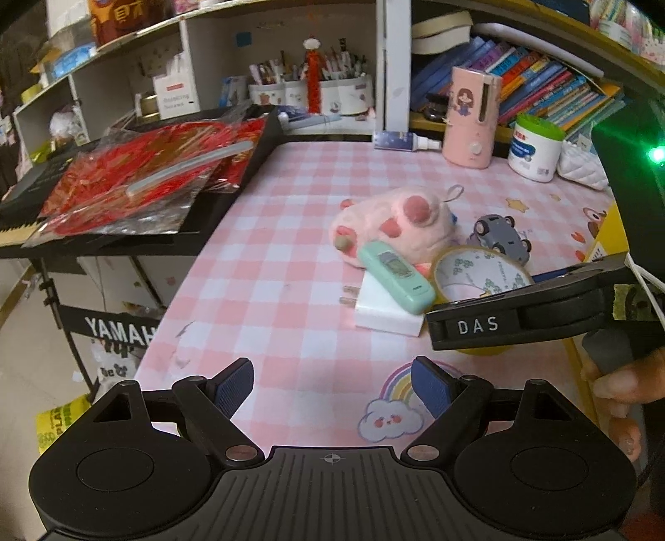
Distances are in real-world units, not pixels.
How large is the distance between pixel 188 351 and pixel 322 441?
5.17 inches

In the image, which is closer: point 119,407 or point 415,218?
point 119,407

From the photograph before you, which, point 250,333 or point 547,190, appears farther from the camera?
point 547,190

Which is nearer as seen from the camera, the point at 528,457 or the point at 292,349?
the point at 528,457

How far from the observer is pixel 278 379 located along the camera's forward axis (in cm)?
21.6

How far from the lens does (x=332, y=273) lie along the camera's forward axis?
0.29 m

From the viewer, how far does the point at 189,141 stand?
16.69 inches

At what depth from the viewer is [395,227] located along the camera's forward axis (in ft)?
0.80

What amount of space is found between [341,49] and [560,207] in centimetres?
59.3

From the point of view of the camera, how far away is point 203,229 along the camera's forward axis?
13.50 inches

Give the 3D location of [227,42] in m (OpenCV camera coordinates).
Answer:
(-0.275, -0.629, 0.580)

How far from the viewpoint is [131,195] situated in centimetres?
31.4

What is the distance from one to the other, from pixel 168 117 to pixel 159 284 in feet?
2.04

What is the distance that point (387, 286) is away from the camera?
0.22 meters

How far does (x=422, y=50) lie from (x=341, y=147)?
0.808 feet

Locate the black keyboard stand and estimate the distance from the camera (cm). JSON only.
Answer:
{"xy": [121, 330], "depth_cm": 76.3}

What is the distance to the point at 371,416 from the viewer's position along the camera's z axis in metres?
0.20

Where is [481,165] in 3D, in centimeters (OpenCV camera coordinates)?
(24.3, -20.2, 44.6)
